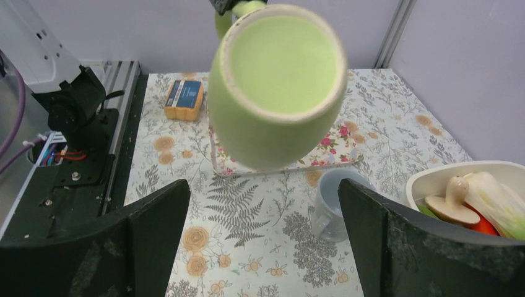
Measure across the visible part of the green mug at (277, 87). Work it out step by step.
Actual span ≈ 6.2 cm
Opposite edges: (209, 80), (344, 94)
Span in pixels = √((344 − 209)² + (94 − 80)²) = 136 px
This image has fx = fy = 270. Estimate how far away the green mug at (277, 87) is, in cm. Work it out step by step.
Depth = focal length × actual span / span in pixels = 270 × 6.2 / 136 = 12.3 cm
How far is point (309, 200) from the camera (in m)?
0.47
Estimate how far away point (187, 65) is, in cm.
76.1
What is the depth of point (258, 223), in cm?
43.4
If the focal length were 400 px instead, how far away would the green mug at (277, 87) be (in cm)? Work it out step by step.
Depth = focal length × actual span / span in pixels = 400 × 6.2 / 136 = 18.2 cm
